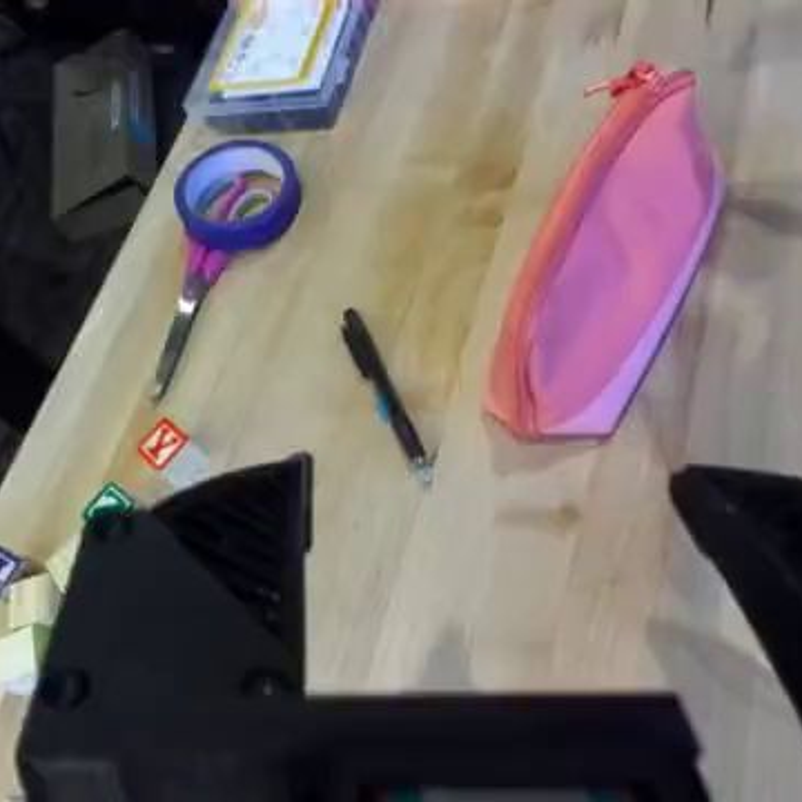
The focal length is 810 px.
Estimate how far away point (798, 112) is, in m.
0.520
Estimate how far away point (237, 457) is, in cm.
54.2
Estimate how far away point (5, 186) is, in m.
2.275
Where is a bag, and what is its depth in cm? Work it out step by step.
Position in the image: (607, 257)
Endpoints: (535, 440), (693, 74)
Apparent span = √((693 - 535)² + (440 - 74)²) = 399 px
Physical span ≈ 22.5 cm
Depth = focal length · physical span / apparent span = 810 · 22.5 / 399 = 45.7 cm
